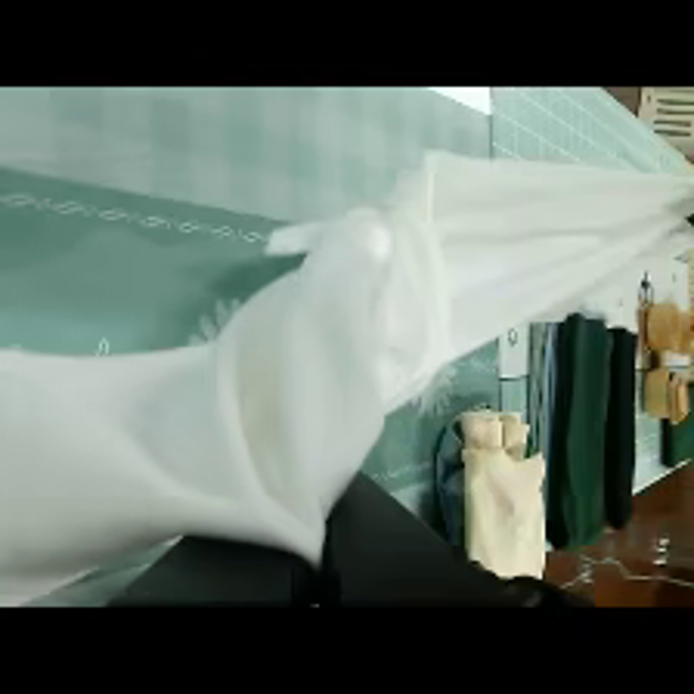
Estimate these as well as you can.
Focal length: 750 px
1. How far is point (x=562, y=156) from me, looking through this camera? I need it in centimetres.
The depth is 125.3 centimetres.
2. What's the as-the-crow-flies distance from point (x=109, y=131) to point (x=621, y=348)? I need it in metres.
Looks like 1.017 metres.
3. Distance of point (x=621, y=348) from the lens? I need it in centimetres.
That's 128.1 centimetres.
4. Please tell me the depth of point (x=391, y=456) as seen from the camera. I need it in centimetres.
The camera is 77.4 centimetres from point (x=391, y=456).
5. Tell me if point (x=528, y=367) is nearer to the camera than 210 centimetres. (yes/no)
Yes
